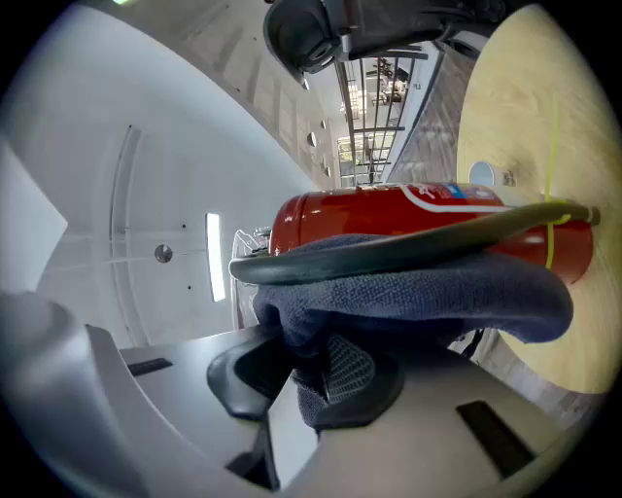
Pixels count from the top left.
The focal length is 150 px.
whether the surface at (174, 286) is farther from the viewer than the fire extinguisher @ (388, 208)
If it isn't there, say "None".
yes
